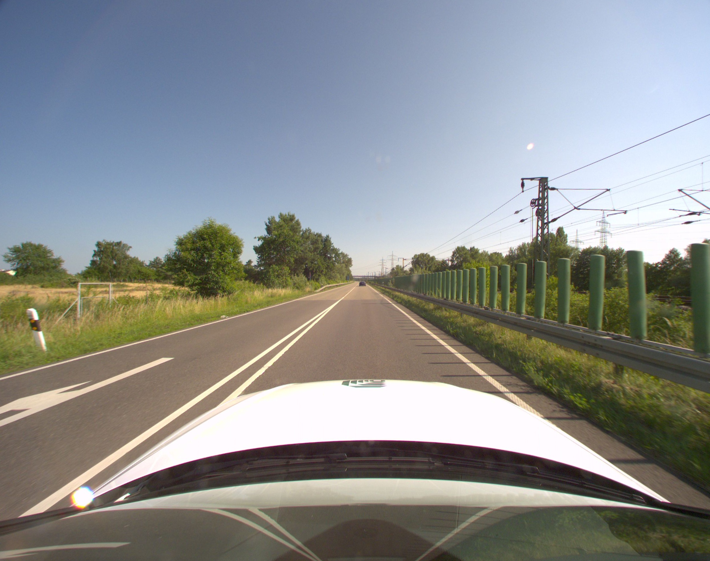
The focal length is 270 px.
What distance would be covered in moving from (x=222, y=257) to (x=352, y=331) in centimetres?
1236

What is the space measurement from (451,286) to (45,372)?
1132 cm

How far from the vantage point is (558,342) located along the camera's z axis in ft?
15.0

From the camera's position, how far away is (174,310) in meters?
11.8

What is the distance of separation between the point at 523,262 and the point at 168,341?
30.0 ft

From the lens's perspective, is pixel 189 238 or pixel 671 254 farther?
pixel 671 254

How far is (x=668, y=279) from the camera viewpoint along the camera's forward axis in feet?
241

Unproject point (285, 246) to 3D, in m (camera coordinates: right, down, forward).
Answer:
(-9.21, -3.99, 32.73)

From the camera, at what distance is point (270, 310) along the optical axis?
46.8 ft

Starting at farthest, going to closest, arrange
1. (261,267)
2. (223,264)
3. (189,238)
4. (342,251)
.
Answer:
(342,251)
(261,267)
(223,264)
(189,238)

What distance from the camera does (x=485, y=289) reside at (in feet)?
25.6

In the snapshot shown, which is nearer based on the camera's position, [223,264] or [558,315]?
[558,315]

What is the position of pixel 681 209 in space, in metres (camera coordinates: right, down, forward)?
(21.49, -4.58, 17.75)

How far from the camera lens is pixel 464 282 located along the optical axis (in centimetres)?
968

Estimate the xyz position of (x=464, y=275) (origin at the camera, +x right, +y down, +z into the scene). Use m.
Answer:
(3.81, -0.11, 9.67)

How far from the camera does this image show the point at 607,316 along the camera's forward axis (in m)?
6.42

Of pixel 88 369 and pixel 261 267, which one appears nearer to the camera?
pixel 88 369

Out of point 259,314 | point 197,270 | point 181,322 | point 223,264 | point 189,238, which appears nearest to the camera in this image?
point 181,322

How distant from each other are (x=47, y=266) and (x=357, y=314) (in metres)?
93.1

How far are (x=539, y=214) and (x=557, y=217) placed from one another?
1.09 meters

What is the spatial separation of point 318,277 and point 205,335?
164ft

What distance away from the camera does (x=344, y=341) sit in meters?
6.63

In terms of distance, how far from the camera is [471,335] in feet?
22.0
